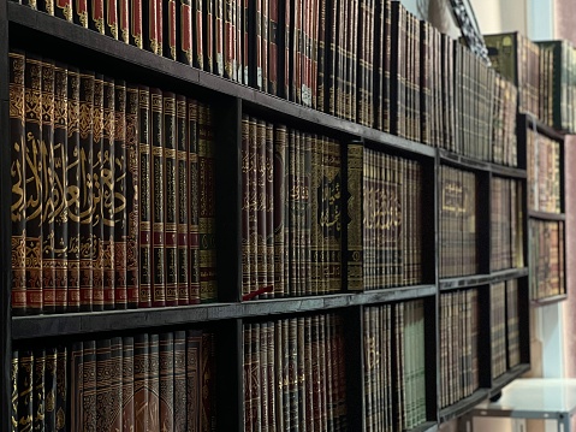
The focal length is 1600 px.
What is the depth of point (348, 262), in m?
2.332
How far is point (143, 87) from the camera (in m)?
1.814
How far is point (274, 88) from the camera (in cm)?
210.9
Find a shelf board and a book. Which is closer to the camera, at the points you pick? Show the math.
Shelf board: at (200, 314), depth ~ 186.6 cm
Book: at (17, 178), depth ~ 161.2 cm
Comparison: 161.2 < 186.6
Answer: book
